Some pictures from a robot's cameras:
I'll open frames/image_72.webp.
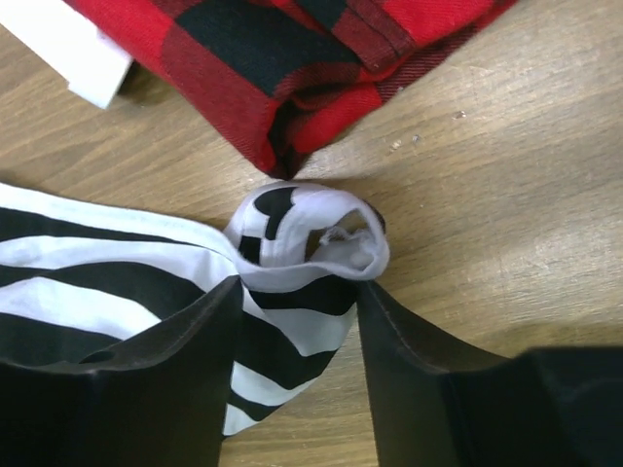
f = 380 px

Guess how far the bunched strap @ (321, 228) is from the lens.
Approximately 138 millimetres.
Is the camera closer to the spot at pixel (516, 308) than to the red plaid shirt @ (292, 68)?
no
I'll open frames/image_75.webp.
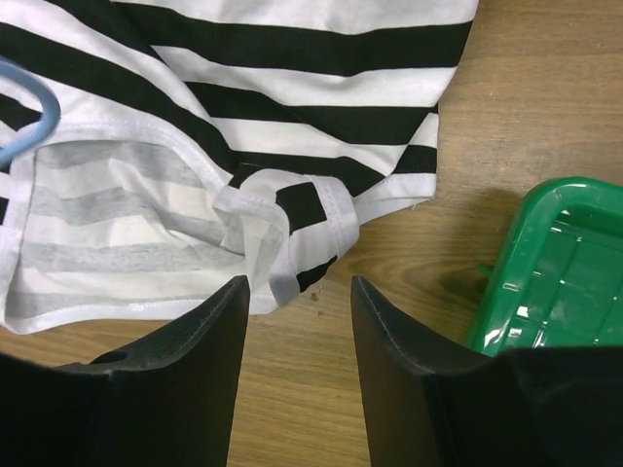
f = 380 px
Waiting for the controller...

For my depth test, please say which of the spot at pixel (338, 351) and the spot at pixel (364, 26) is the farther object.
The spot at pixel (338, 351) is the farther one.
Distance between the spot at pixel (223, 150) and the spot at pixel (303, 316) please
I get 111 millimetres.
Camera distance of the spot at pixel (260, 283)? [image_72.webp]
142 millimetres or so.
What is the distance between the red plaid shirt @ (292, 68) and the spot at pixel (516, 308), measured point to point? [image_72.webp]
Estimated: 121 millimetres.
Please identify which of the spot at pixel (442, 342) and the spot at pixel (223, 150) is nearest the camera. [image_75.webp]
The closer one is the spot at pixel (442, 342).
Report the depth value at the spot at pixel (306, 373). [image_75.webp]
The spot at pixel (306, 373) sits about 240 millimetres away.
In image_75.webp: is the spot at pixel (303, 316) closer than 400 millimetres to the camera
yes
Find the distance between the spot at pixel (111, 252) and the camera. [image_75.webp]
254 millimetres or so.
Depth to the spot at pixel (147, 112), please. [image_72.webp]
169 millimetres from the camera.
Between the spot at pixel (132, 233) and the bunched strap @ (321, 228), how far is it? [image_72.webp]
Estimated: 100 millimetres.
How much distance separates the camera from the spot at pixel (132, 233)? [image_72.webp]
Around 183 millimetres.
